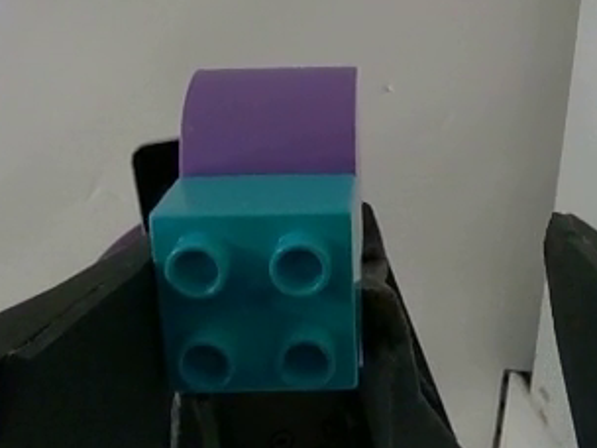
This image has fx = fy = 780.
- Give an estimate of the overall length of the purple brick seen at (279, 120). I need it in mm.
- ~31 mm.
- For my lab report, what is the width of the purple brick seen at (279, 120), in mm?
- ~20 mm.
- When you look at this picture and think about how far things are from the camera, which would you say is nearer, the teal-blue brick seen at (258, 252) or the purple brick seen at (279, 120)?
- The teal-blue brick.
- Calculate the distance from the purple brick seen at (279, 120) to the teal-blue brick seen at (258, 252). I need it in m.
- ~0.029 m.
